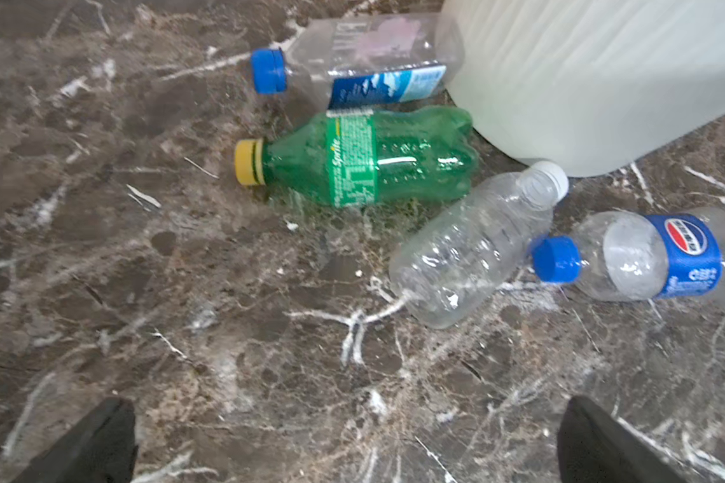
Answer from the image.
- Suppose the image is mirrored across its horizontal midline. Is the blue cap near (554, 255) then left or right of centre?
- right
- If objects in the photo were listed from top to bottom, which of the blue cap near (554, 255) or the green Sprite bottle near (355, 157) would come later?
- the blue cap
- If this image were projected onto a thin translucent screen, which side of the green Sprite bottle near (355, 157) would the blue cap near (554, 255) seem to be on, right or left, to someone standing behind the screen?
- left
